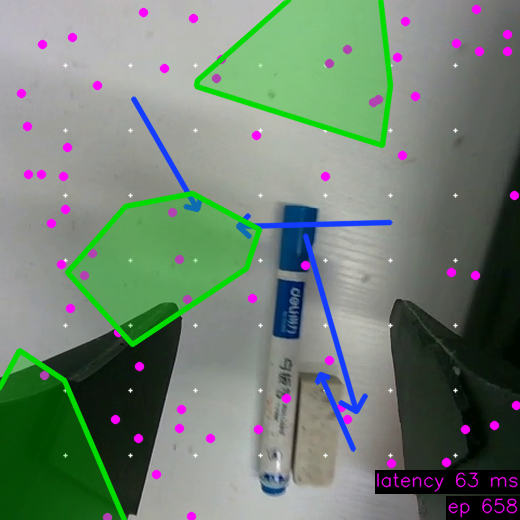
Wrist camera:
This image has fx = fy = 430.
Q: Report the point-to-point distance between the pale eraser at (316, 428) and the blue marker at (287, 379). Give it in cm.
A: around 3.0 centimetres
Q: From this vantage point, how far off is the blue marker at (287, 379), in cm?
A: around 20.3 centimetres
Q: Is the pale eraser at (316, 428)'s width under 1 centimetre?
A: nope
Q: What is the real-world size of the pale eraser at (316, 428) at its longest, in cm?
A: around 5.7 centimetres
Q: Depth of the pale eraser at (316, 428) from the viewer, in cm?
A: around 20.9 centimetres
